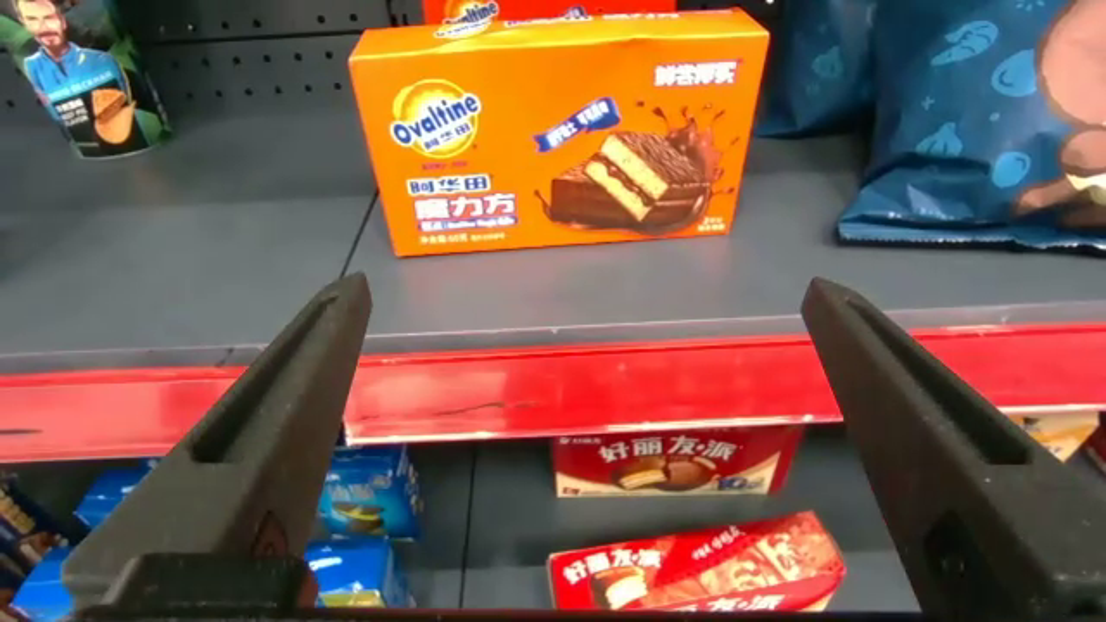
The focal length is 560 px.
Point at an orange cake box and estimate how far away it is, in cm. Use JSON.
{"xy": [553, 130], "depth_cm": 25.8}
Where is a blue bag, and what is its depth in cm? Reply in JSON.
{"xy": [968, 121], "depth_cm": 26.1}
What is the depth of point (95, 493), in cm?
52.9
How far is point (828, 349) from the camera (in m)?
0.114
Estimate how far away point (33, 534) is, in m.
0.561
